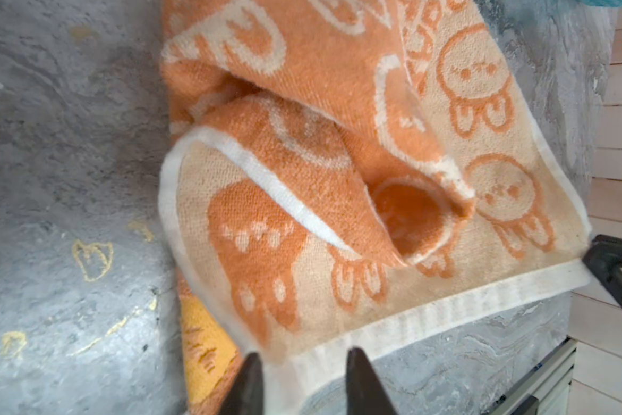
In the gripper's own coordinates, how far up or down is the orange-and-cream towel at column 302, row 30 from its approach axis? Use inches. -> 2.8 up
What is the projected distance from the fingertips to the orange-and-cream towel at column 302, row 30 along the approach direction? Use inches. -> 2.5
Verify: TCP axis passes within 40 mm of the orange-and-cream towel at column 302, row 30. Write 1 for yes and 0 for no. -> 0
